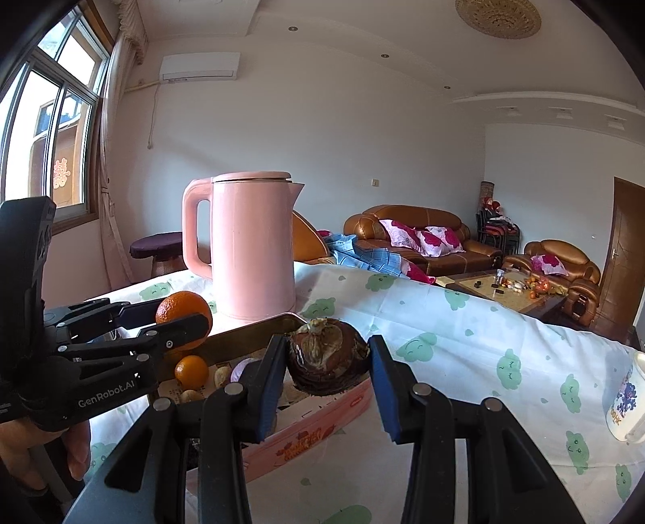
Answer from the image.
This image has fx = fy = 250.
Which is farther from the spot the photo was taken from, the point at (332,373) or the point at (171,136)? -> The point at (171,136)
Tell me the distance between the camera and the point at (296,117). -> 218.4 cm
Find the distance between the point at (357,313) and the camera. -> 39.3 cm
